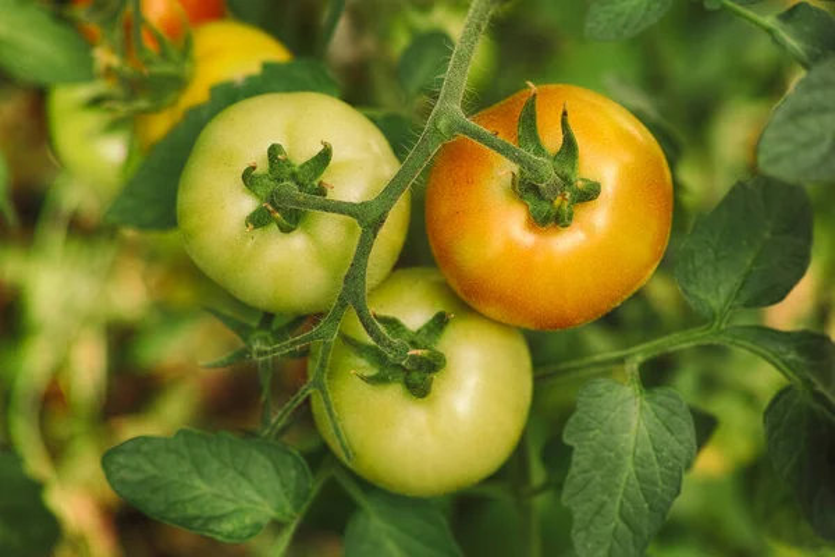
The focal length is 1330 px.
Q1. Range to the orange ripening tomato at (551, 255)?
[A] 360 mm [B] 170 mm
A1. [A]

Q2. Give me the direct distance from the leaf blade at (210, 481) to the tomato calyx at (565, 170).
[A] 68 mm [B] 138 mm
A2. [B]

Q3. Where along the depth axis is the tomato calyx at (565, 170), counting from the camera?
[A] 222 mm [B] 87 mm [C] 139 mm [D] 354 mm
A3. [D]

